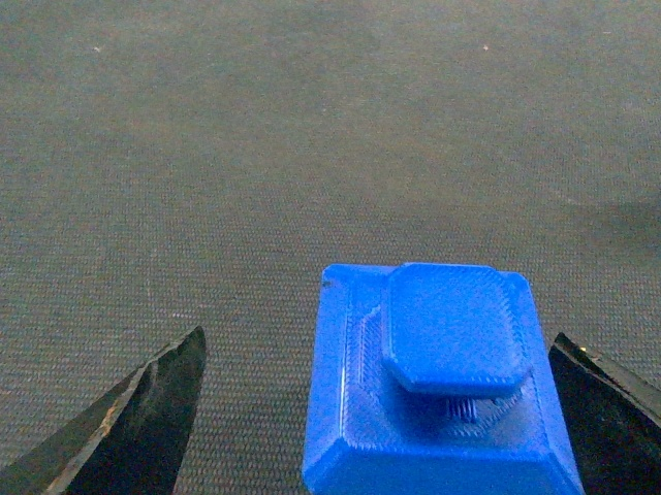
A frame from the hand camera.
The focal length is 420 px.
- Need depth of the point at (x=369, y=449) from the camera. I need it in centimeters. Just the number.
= 6.4
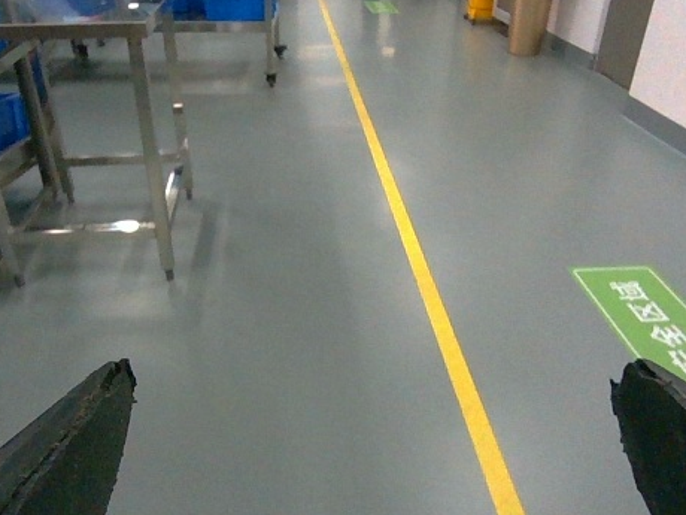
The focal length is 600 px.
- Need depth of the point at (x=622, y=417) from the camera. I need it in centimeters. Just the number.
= 10.2
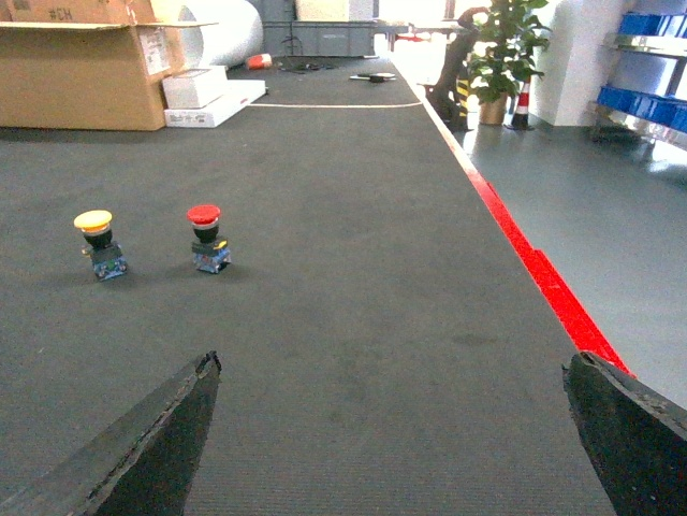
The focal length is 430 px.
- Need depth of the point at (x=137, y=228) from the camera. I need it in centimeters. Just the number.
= 64.6
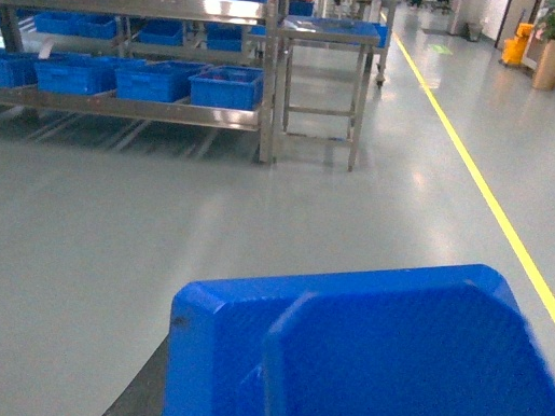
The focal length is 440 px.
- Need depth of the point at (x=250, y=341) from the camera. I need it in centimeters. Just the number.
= 6.8
